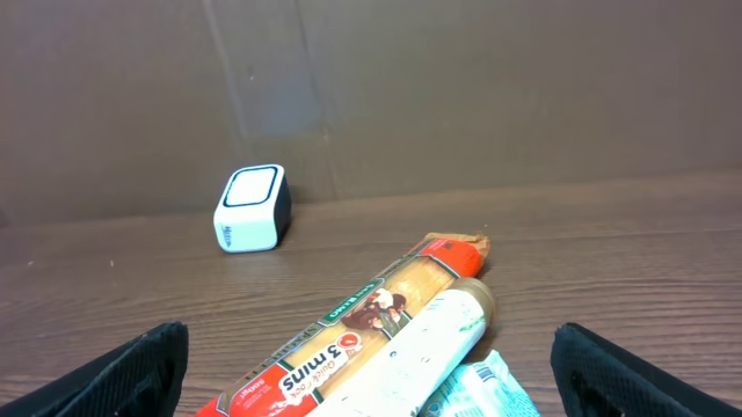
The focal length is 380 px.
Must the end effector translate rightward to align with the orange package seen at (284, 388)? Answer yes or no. No.
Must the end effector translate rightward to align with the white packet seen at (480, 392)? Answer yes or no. Yes.
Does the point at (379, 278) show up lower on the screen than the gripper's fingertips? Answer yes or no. No.
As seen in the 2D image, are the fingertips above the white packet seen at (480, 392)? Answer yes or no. Yes.
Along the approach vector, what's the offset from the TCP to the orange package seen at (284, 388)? Approx. 11.4 cm.
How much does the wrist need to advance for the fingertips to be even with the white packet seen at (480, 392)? Approx. 10.9 cm.
